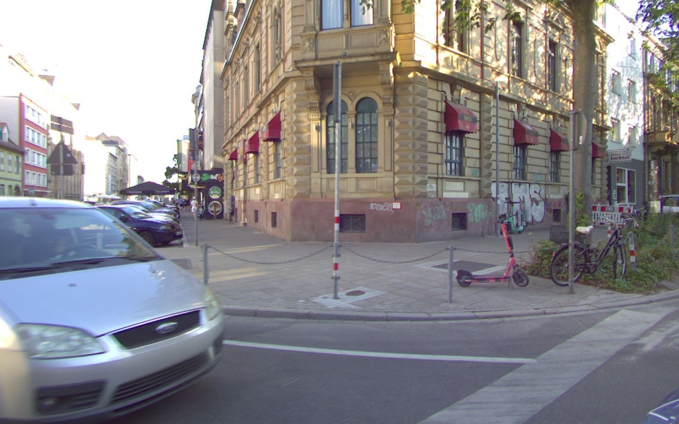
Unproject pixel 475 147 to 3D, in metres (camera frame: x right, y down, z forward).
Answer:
(4.69, -2.16, 15.30)

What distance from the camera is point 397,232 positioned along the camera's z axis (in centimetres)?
1289

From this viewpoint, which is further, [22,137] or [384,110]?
[22,137]

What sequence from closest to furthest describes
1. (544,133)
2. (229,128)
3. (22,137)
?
1. (544,133)
2. (229,128)
3. (22,137)

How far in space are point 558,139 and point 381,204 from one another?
11015 millimetres

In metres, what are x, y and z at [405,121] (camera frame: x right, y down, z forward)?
(1.92, -2.55, 12.77)

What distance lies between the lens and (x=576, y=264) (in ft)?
23.6

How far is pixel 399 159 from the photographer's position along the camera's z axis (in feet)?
42.4

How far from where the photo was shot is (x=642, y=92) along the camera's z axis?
98.0 feet

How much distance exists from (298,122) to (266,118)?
4141mm

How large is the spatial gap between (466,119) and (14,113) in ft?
210

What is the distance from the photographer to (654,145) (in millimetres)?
30993

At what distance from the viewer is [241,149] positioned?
2270 cm

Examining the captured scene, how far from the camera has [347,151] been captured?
43.9ft

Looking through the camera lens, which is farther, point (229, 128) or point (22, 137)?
point (22, 137)

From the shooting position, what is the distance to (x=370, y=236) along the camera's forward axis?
515 inches

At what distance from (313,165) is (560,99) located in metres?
13.5

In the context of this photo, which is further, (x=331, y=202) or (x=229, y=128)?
(x=229, y=128)

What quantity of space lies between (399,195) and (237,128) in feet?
44.9

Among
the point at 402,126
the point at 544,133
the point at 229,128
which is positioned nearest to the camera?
the point at 402,126

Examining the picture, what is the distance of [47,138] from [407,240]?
7549 cm

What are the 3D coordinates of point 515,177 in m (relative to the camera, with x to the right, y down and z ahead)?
(6.76, -1.27, 17.18)

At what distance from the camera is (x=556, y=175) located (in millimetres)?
20629
